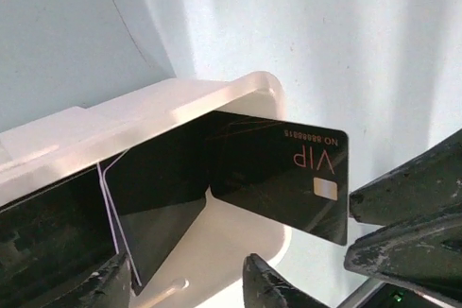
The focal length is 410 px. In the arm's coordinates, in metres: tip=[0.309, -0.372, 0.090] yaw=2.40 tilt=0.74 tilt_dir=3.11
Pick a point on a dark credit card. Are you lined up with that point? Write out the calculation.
Dark credit card: at (277, 162)
Spot straight below the gripper: (150, 237)
Gap right in the picture: about 0.055 m
Gap up in the picture: about 0.027 m
Picture right, in the arm's axes = (cos(yaw), sin(yaw)) = (cos(2.40), sin(2.40)) = (-0.737, 0.675)
Picture up, in the arm's axes = (-sin(yaw), cos(yaw)) = (-0.675, -0.737)
Move = gap right * picture right + gap up * picture up = 0.055 * (-0.737, 0.675) + 0.027 * (-0.675, -0.737) = (-0.059, 0.017) m
Goal = tip + move = (0.309, -0.372) + (-0.059, 0.017) = (0.250, -0.355) m
Length of the move = sqrt((-0.059)^2 + 0.017^2) = 0.061 m
Lined up (within 0.02 m)? 0.061 >= 0.02, so no
